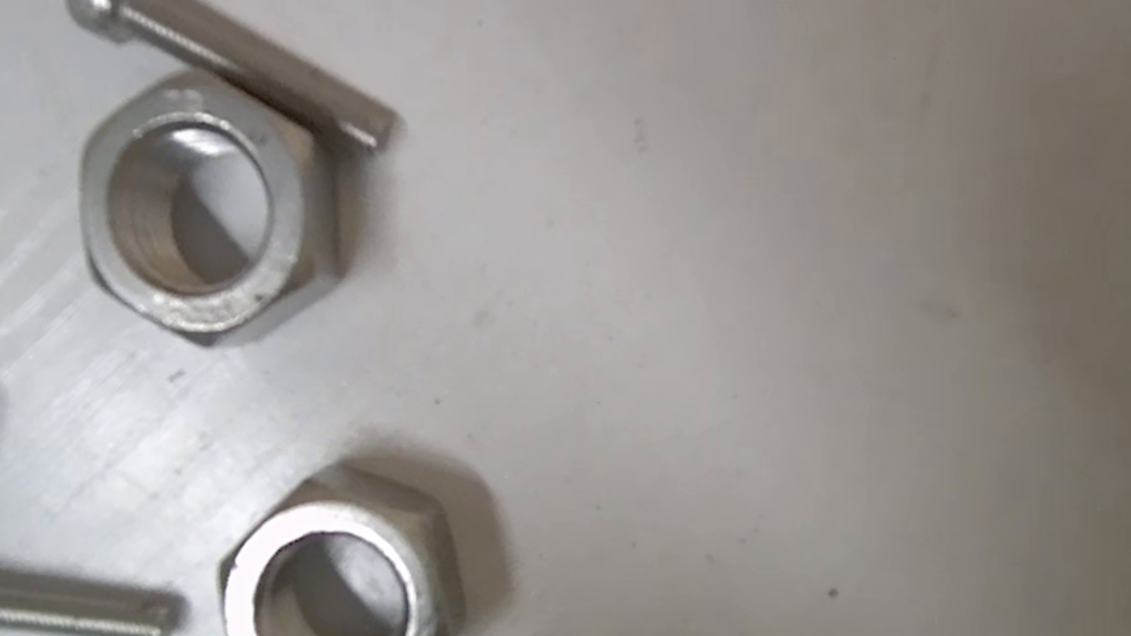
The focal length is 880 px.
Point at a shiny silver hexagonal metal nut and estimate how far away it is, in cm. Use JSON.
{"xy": [219, 288], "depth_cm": 9.2}
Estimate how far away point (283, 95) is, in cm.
9.8
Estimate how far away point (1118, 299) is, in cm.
10.2
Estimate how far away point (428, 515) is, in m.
0.099
